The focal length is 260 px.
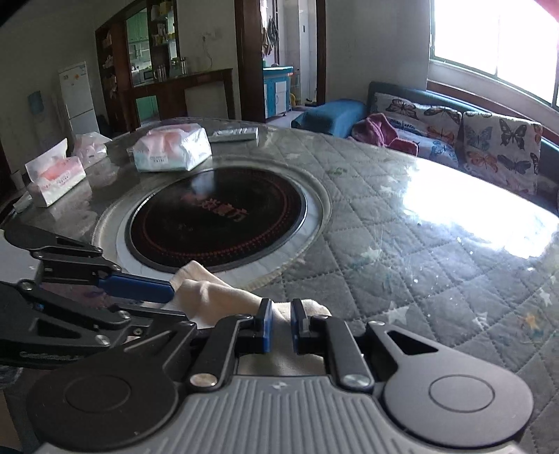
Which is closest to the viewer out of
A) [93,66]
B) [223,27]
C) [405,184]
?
[405,184]

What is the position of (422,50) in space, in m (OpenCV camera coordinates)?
(0.983, -1.328, 1.227)

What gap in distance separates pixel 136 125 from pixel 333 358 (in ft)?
13.69

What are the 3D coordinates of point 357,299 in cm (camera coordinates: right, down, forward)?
(6.4, 4.9, 20.7)

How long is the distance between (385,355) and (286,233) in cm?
21.7

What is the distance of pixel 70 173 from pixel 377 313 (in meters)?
0.59

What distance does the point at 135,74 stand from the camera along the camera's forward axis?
343.9 centimetres

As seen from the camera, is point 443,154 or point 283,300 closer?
point 283,300

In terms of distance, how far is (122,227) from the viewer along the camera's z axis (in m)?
0.30

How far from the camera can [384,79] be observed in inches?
59.19

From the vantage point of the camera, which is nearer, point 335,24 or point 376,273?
point 376,273

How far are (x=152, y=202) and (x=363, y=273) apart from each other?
30.5cm

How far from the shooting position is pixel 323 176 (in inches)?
14.90

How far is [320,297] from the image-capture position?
211mm

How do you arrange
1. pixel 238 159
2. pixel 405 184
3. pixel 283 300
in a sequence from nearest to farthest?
pixel 283 300, pixel 405 184, pixel 238 159

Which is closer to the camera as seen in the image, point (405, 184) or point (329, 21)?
point (405, 184)

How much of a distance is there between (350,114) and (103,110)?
4.54 meters

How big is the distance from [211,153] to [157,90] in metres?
2.22

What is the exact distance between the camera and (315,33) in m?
3.22

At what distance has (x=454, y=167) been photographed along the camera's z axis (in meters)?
1.23

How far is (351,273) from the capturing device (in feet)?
0.75

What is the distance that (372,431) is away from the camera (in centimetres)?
3.6

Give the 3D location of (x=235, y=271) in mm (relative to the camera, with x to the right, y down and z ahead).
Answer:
(-43, 28, 240)
